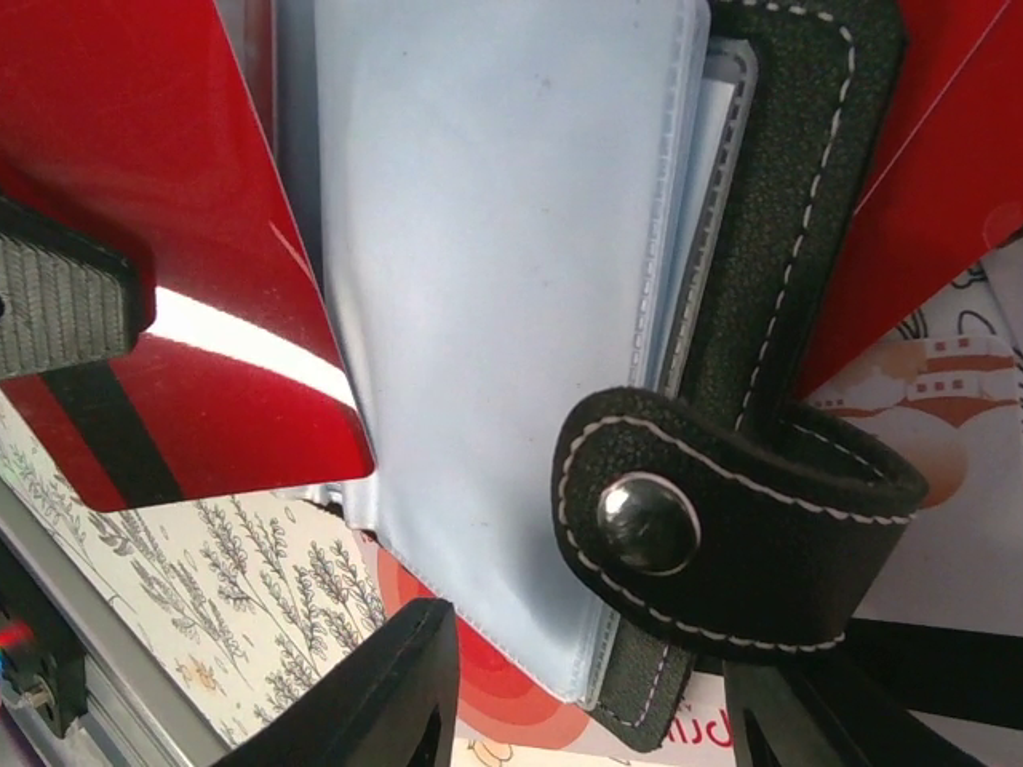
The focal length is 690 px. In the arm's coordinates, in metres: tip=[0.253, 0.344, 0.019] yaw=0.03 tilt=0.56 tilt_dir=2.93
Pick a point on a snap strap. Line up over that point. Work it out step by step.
Snap strap: pixel (737, 528)
Spot straight below the gripper: (605, 628)
Error right in the picture ≈ 0.025 m
Error up in the picture ≈ 0.031 m
Picture right, in the arm's axes = (cos(yaw), sin(yaw)) = (cos(0.03), sin(0.03)) = (1.000, 0.030)
Picture up, in the arm's axes = (-sin(yaw), cos(yaw)) = (-0.030, 1.000)
Move = error right × picture right + error up × picture up = 0.025 × (1.000, 0.030) + 0.031 × (-0.030, 1.000) = (0.024, 0.032) m
New position = tip + move = (0.253, 0.344) + (0.024, 0.032) = (0.277, 0.376) m
Distance to move = √(0.024² + 0.032²) = 0.040 m
Already lined up (within 0.02 m)? 0.040 ≥ 0.02, so no
